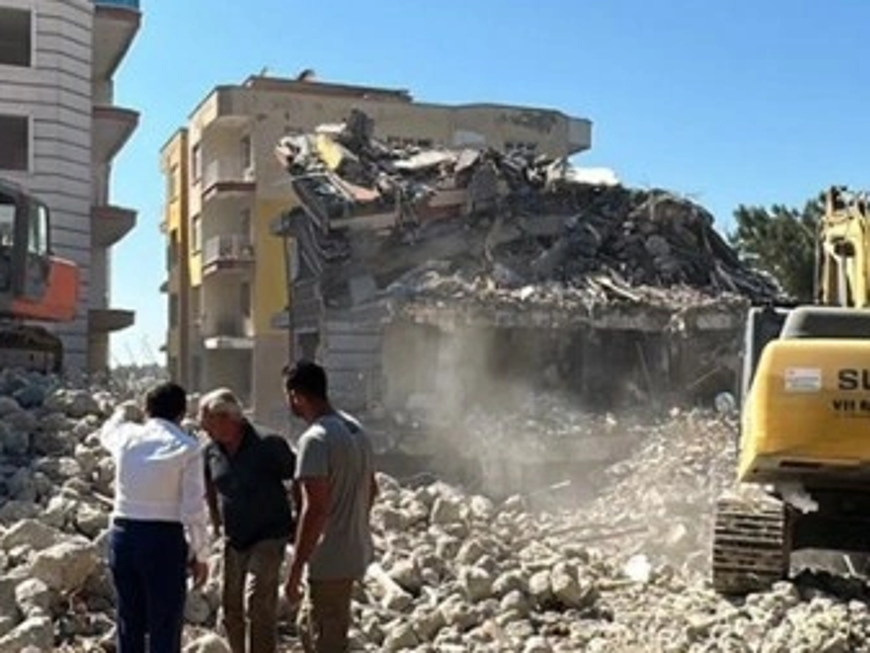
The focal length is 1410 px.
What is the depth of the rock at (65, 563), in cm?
734.6
